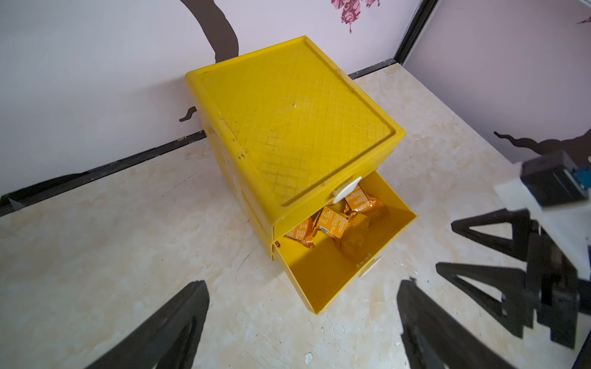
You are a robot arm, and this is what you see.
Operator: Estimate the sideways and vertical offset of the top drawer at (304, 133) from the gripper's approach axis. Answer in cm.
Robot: You'd move 0.8 cm right and 2.6 cm up.
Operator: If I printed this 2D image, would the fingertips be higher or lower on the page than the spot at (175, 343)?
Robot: The fingertips are higher in the 2D image.
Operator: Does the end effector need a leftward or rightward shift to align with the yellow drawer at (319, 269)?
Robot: Going by the photo, right.
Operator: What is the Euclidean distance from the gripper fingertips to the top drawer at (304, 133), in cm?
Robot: roughly 15.9 cm
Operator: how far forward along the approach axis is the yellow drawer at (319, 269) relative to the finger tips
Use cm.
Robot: 14.1 cm ahead.
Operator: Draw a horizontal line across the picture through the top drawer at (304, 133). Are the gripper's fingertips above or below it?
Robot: In the picture, the gripper's fingertips are below the top drawer at (304, 133).
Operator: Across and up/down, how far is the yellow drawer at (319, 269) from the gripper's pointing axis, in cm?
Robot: It's 3.0 cm right and 15.2 cm down.
